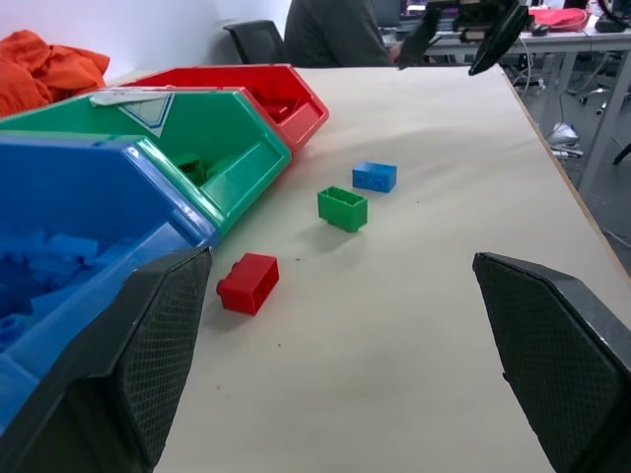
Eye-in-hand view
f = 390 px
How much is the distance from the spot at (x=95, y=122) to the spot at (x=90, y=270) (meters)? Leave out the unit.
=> 0.182
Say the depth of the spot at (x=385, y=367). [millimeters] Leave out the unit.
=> 168
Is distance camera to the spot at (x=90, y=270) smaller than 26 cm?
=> Yes.
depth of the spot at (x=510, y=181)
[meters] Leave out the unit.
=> 0.314
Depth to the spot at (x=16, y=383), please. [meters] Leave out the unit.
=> 0.120
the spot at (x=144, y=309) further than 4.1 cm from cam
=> Yes.
